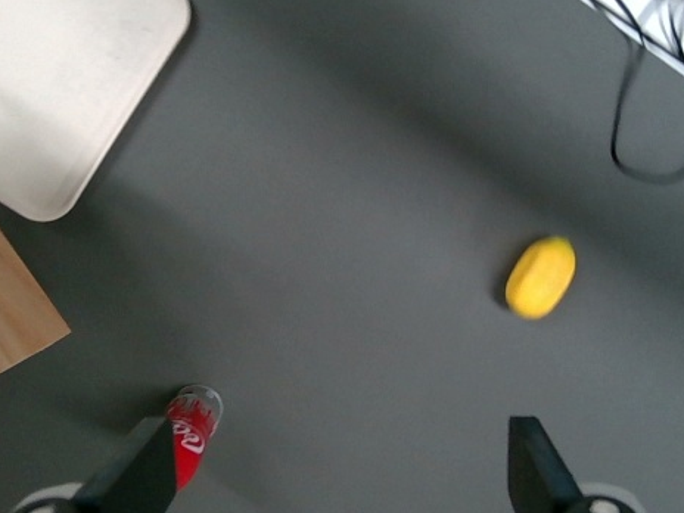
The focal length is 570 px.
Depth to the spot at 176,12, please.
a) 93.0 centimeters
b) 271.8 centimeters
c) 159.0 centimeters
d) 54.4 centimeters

d

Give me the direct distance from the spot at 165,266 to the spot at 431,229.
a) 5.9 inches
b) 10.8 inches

b

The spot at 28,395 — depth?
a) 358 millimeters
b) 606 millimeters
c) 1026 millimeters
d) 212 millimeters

b

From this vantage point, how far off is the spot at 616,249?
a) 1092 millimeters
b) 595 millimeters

b

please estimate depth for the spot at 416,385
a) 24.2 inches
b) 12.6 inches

a

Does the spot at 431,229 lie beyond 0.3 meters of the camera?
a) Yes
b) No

a

